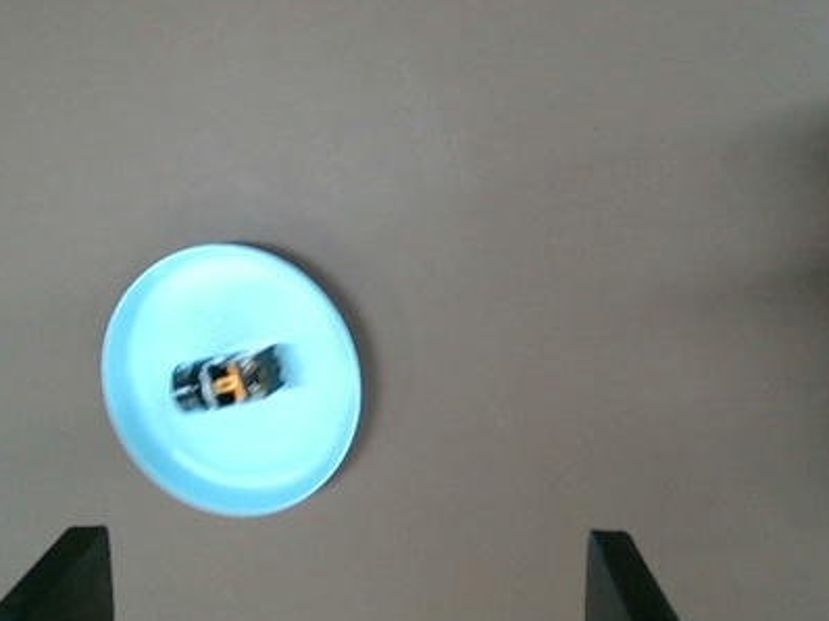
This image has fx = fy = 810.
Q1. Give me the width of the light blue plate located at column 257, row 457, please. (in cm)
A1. ~18.3 cm.

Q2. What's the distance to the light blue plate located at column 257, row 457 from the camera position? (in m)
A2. ~0.554 m.

